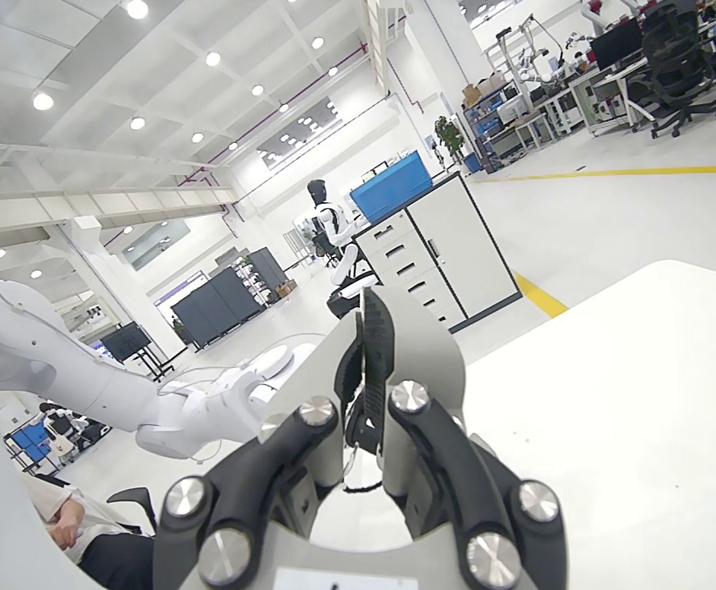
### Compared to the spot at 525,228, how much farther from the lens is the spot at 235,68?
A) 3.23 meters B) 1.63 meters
B) 1.63 meters

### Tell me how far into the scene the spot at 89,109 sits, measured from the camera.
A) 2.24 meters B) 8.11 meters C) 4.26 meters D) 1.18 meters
C) 4.26 meters

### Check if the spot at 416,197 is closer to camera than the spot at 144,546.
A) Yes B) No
B) No

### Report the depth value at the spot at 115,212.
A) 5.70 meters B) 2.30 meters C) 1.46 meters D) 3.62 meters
A) 5.70 meters

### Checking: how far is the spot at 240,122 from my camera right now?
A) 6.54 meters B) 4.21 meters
A) 6.54 meters

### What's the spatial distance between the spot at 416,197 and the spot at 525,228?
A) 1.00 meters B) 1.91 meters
B) 1.91 meters

